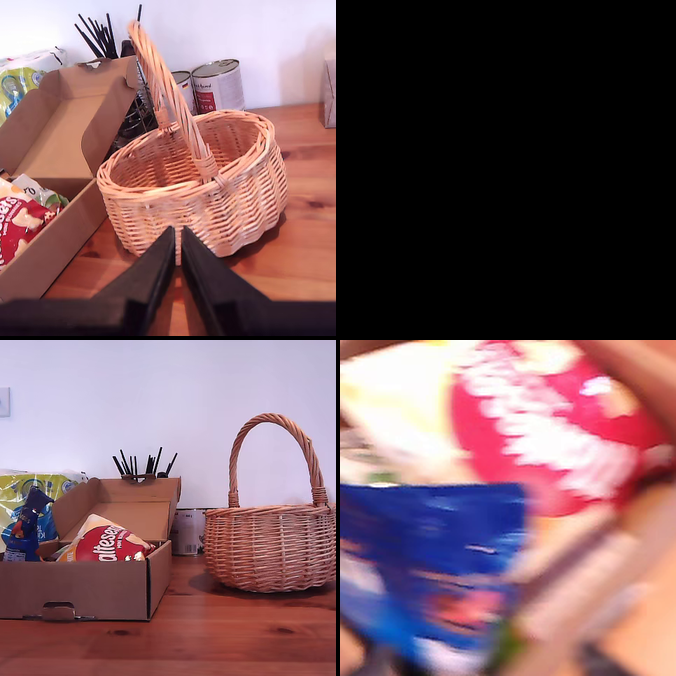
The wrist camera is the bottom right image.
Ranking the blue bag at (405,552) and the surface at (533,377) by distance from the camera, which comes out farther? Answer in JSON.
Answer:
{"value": "surface at (533,377)"}
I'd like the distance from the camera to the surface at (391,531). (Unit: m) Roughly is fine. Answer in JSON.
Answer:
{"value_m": 0.25}
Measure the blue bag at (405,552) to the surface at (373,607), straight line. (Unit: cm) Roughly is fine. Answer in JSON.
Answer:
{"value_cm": 4}
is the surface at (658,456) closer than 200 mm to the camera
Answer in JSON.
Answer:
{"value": false}
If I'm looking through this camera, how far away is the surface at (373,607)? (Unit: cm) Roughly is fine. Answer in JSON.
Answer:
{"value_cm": 29}
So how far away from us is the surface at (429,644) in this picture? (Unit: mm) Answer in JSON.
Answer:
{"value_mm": 286}
